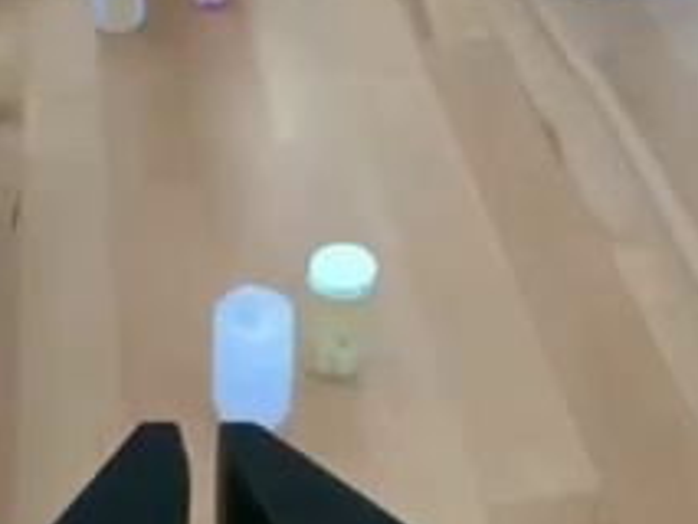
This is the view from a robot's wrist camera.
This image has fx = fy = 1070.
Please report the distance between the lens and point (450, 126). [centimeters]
61.8 centimeters.
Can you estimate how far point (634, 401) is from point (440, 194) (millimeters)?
149 millimeters.
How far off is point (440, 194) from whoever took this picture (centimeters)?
57.6 centimeters.
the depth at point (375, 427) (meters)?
0.464 meters.
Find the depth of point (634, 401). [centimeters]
48.6 centimeters.
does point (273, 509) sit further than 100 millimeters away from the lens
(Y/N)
N.
